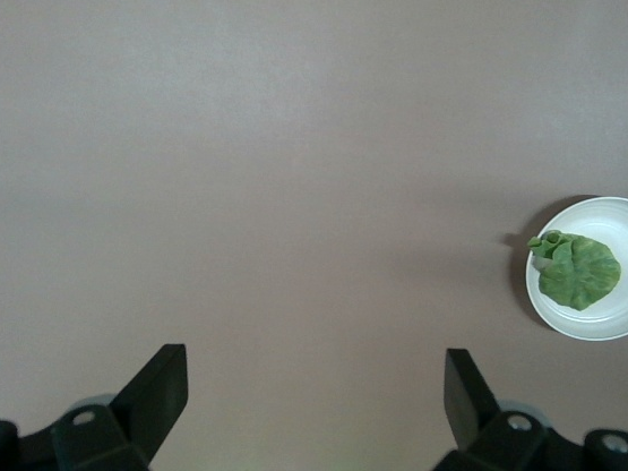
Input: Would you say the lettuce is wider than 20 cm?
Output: No
